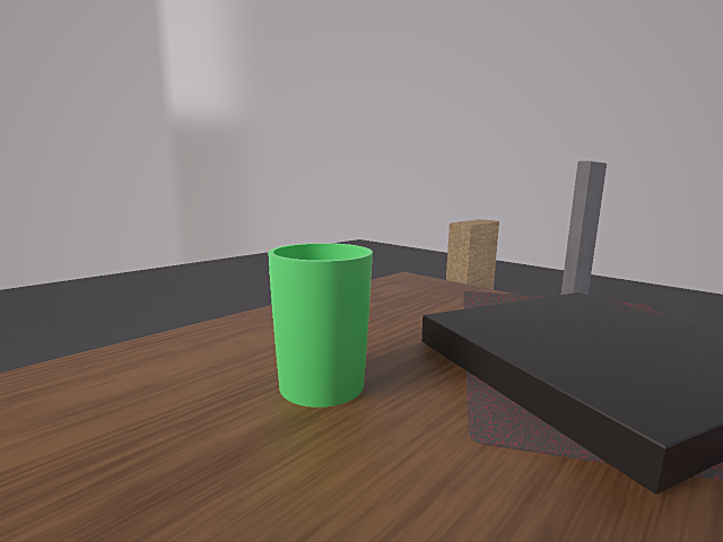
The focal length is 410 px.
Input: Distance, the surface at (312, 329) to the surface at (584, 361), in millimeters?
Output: 190
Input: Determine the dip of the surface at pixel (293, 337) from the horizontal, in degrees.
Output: 87
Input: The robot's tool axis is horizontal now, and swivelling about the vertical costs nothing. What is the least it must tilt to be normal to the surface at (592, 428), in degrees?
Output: 0
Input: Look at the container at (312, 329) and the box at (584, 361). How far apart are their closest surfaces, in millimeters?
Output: 79
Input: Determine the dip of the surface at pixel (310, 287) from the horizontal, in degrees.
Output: 88
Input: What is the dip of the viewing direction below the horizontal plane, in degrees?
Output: 13
